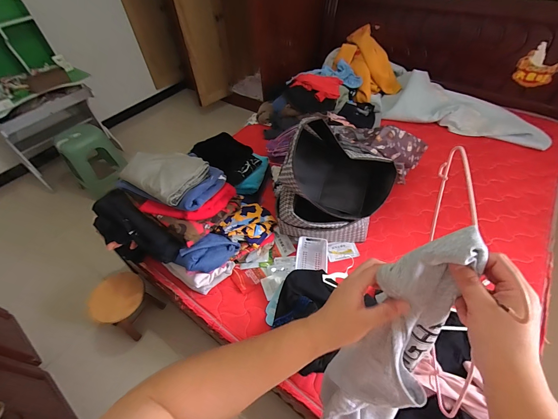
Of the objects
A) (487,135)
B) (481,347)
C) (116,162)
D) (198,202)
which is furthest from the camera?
(116,162)

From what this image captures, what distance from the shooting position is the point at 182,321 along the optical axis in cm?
152.7

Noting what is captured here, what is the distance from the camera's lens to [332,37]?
2137 millimetres

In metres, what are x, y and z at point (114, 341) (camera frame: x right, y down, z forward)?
(-0.859, 0.691, 1.456)

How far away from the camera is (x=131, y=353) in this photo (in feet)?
4.731

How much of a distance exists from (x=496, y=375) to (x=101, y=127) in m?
2.742

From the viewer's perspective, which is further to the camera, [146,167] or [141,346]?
[141,346]

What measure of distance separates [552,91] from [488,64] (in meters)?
0.384

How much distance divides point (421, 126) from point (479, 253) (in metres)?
1.736

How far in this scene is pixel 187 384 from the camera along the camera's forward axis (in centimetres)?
33.8

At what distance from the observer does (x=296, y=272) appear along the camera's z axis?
1.085 meters

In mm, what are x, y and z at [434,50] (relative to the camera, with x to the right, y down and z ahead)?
(1034, -1054, 1853)

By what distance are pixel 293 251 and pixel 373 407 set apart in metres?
0.750

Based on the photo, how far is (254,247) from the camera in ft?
3.982

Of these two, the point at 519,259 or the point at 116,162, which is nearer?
the point at 519,259

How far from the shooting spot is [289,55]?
197.1 centimetres

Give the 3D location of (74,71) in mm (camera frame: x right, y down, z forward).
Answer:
(-1293, -874, 1762)

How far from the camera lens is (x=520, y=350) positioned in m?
0.246

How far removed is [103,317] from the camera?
1193 mm

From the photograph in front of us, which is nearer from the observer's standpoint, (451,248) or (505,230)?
(451,248)

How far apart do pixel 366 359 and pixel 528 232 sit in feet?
4.020

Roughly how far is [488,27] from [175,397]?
228.0cm

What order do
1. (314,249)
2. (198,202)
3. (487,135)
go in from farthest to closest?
(487,135) > (314,249) > (198,202)
